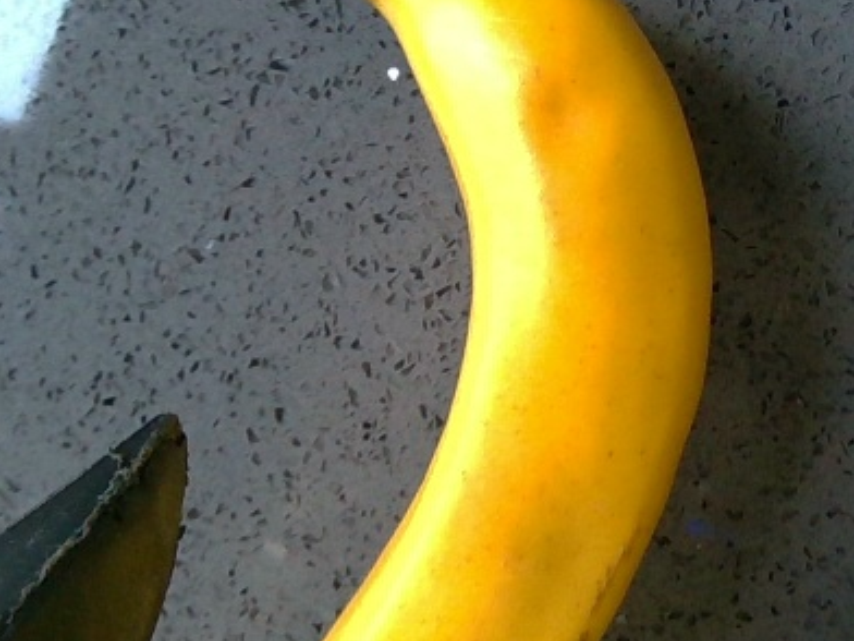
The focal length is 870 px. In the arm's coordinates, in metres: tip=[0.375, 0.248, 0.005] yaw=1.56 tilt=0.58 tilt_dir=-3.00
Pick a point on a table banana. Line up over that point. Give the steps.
Table banana: pixel (497, 587)
Going straight down, the gripper lands at: (546, 411)
Gap right in the picture ≈ -0.007 m
Gap up in the picture ≈ -0.027 m
Picture right, in the arm's axes = (cos(yaw), sin(yaw)) = (cos(1.56), sin(1.56)) = (0.011, 1.000)
Picture up, in the arm's axes = (-sin(yaw), cos(yaw)) = (-1.000, 0.011)
Move = gap right · picture right + gap up · picture up = -0.007 · (0.011, 1.000) + (-0.027) · (-1.000, 0.011) = (0.027, -0.007) m
New position = tip + move = (0.375, 0.248) + (0.027, -0.007) = (0.402, 0.241) m
Distance to move = √(0.027² + (-0.007)²) = 0.028 m
Lined up to begin with (within 0.02 m)? 0.028 ≥ 0.02, so no
